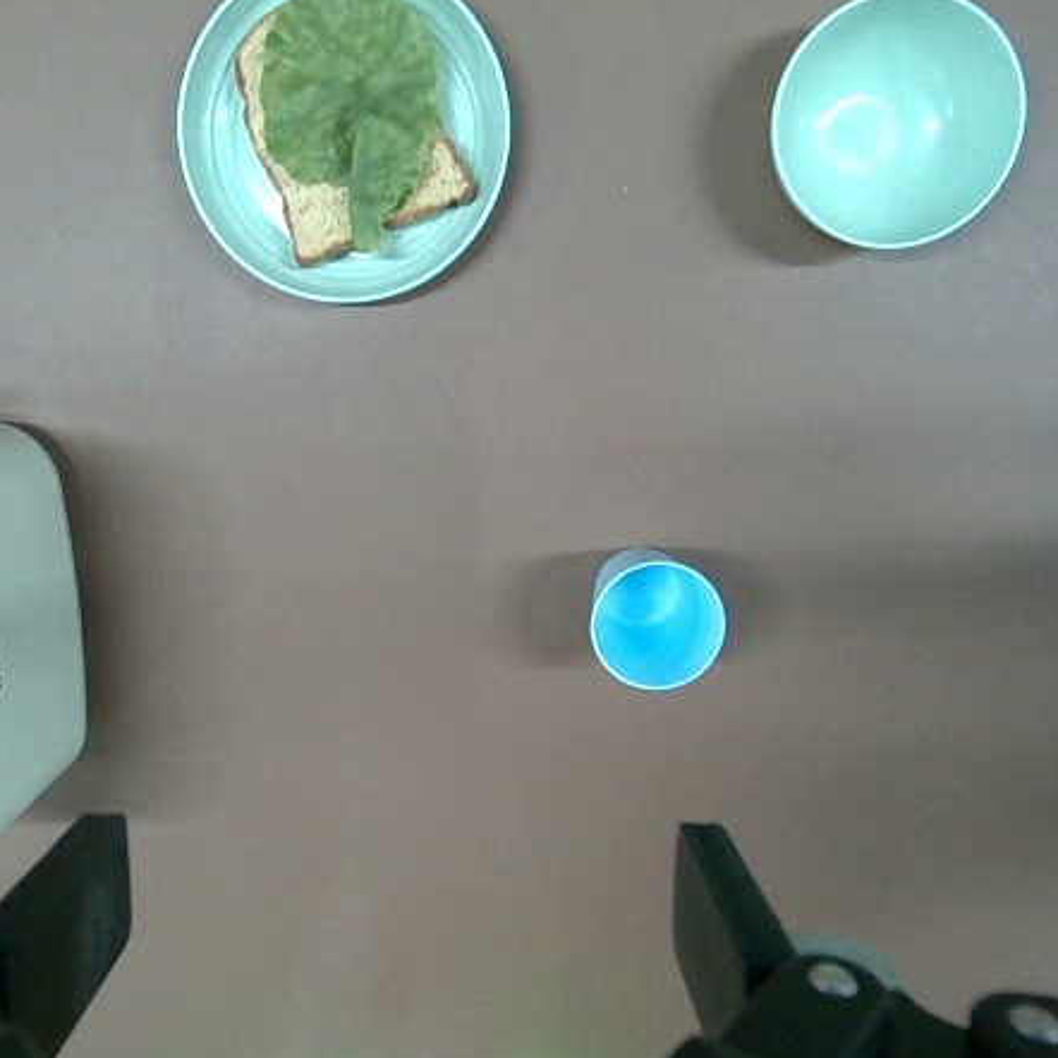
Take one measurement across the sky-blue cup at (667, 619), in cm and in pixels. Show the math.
Real size ≈ 8.4 cm
Edge pixels: (592, 619), (724, 619)
Size in the image = 724 − 592 = 132 px
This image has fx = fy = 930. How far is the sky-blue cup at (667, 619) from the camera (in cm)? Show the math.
Distance from the camera = focal length × real size ÷ size in the image = 930 × 8.4 ÷ 132 = 59.2 cm
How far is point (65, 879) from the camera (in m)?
0.129
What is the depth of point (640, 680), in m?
0.542
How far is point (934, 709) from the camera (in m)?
0.621
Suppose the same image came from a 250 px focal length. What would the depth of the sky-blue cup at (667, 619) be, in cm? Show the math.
Distance from the camera = focal length × real size ÷ size in the image = 250 × 8.4 ÷ 132 = 15.9 cm
